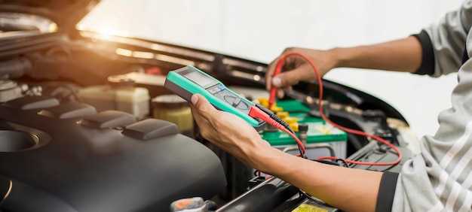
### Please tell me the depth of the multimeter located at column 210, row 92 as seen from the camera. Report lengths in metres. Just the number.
1.15

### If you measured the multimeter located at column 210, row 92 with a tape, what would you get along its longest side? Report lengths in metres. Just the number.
0.18

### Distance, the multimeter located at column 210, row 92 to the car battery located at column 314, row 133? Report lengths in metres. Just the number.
0.29

